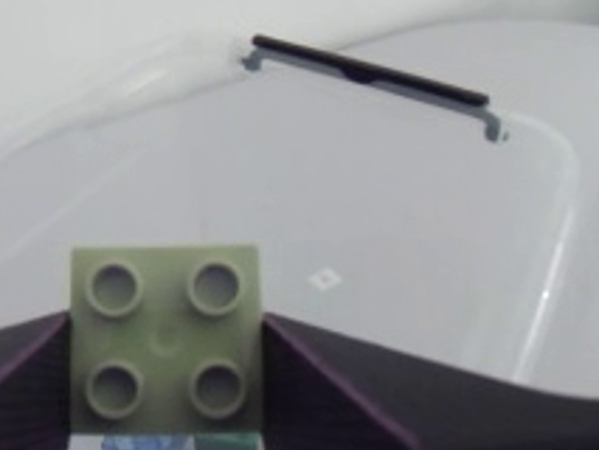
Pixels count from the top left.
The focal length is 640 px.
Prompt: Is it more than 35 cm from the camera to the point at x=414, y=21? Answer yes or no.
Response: Yes.

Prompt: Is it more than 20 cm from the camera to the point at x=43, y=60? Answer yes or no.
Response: Yes.

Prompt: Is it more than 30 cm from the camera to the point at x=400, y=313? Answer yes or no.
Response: Yes.

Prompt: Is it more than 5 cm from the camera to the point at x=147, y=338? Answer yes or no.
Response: Yes.

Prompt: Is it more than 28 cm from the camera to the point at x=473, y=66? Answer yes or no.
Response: Yes.

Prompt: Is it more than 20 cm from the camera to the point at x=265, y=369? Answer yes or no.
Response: No.

